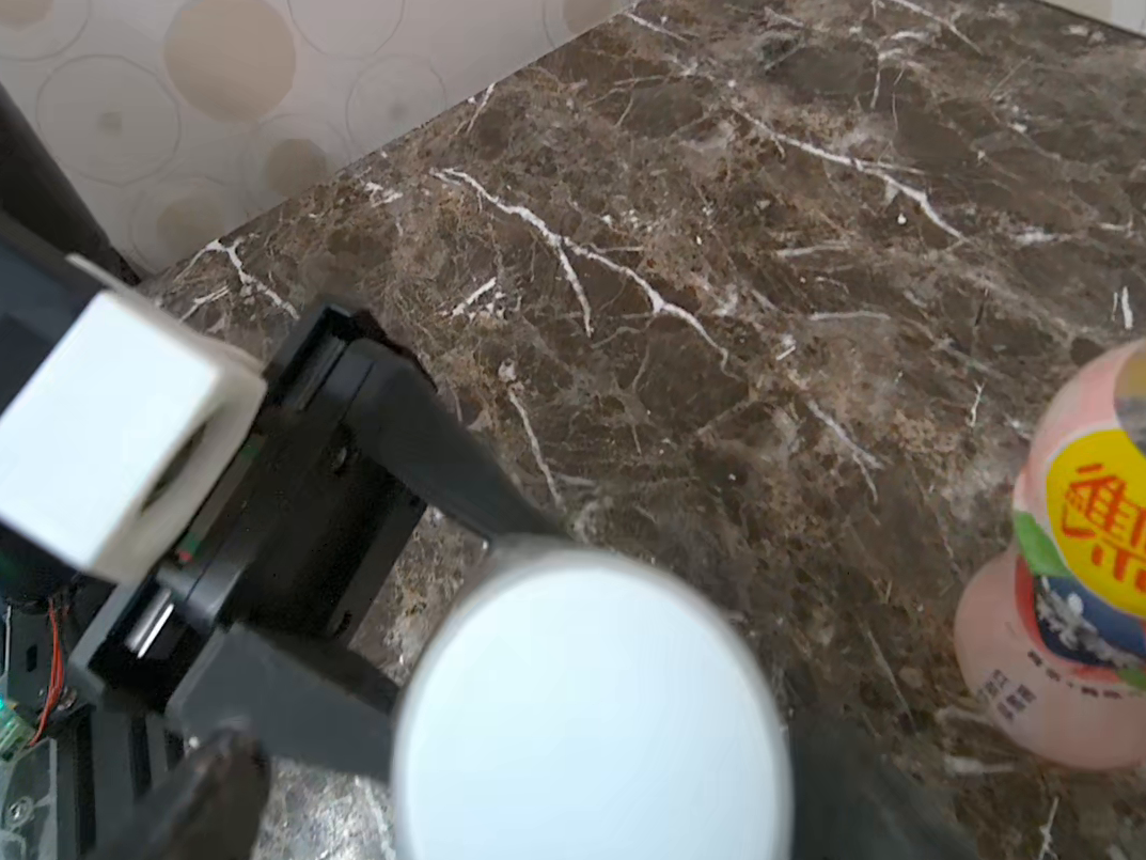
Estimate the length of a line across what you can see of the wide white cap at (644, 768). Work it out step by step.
Real size ~ 3.7 cm
Edges: (392, 768), (787, 768)
Apparent size = 787 - 392 = 395 px
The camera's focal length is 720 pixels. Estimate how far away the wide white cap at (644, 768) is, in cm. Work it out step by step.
Depth = focal length * real size / apparent size = 720 * 3.7 / 395 = 6.7 cm
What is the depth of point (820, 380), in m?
0.388
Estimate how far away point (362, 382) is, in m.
0.173
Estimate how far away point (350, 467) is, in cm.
17.8
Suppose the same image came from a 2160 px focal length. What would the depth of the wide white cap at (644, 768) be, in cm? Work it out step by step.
Depth = focal length * real size / apparent size = 2160 * 3.7 / 395 = 20.2 cm
